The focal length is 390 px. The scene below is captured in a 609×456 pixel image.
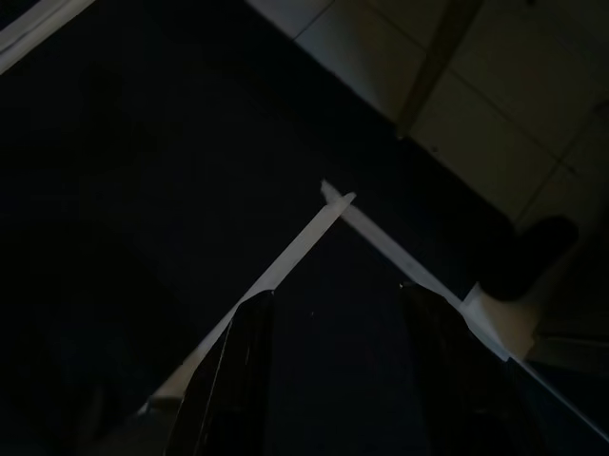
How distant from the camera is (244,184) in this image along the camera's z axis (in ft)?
2.048

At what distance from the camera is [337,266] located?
0.609 meters

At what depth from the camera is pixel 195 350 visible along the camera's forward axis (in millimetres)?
568

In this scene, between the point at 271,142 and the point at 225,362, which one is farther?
the point at 271,142

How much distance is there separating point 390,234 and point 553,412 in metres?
0.366

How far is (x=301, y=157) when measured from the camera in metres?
0.644

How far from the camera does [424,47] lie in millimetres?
724

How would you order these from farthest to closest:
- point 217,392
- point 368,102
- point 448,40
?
point 368,102 → point 448,40 → point 217,392

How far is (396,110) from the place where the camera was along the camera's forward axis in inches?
26.81

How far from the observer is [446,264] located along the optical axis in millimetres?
626

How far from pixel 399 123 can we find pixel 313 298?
1.114 feet

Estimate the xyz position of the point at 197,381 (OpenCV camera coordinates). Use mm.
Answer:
(-21, 29, 72)

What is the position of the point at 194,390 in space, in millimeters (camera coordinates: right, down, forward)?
(-21, 30, 70)

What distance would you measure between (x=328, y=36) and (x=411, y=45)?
0.519ft

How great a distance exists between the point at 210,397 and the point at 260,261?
0.537m

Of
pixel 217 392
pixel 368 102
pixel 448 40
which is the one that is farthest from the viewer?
pixel 368 102

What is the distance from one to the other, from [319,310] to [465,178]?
34.1cm

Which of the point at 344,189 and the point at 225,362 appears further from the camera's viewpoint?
the point at 344,189

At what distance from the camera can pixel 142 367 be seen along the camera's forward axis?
556 millimetres

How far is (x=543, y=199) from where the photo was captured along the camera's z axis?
66.9 centimetres

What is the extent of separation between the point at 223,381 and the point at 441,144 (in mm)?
676

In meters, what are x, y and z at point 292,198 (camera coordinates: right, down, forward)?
(-0.022, -0.046, 0.626)
